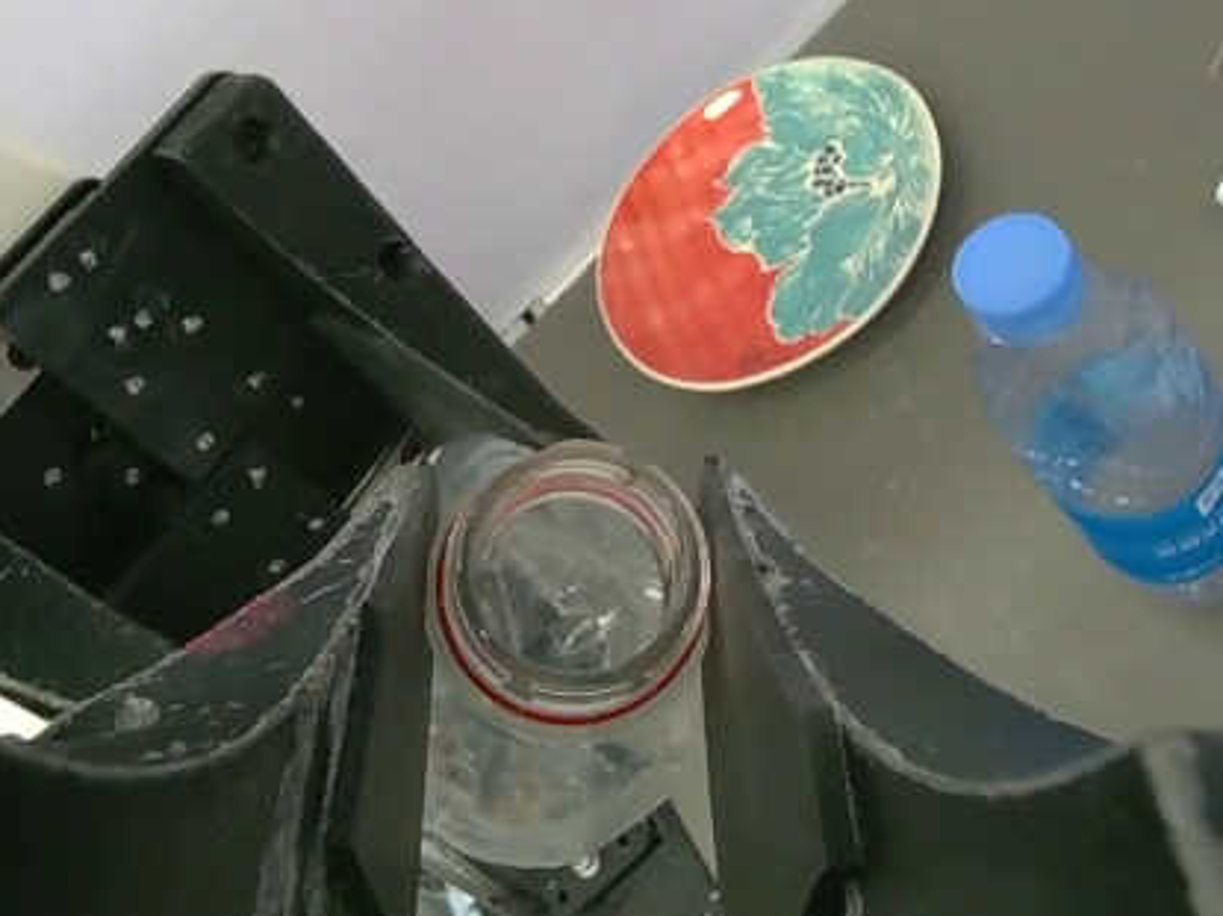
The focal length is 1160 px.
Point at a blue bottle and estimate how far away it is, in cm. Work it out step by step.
Pixel: (1097, 384)
Edge pixels: (1028, 469), (1193, 346)
Apparent size = sqrt((1193 - 1028)**2 + (469 - 346)**2) = 206 px
Real size ~ 6.2 cm
Distance from the camera = focal length * real size / apparent size = 1160 * 6.2 / 206 = 34.9 cm
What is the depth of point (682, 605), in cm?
13.3
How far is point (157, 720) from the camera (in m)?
0.071
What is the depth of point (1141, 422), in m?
0.343
